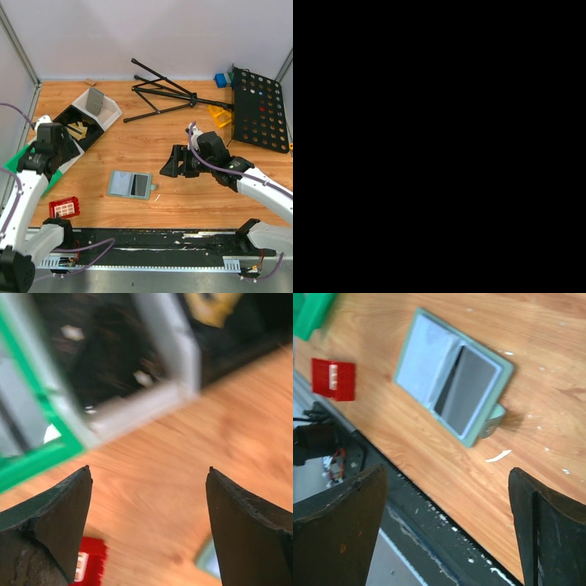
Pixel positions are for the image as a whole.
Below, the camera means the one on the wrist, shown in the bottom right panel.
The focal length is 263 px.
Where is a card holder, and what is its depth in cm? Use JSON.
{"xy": [453, 384], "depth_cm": 29.5}
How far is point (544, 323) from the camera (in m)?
0.233
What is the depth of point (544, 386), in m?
0.240
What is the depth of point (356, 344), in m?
0.428
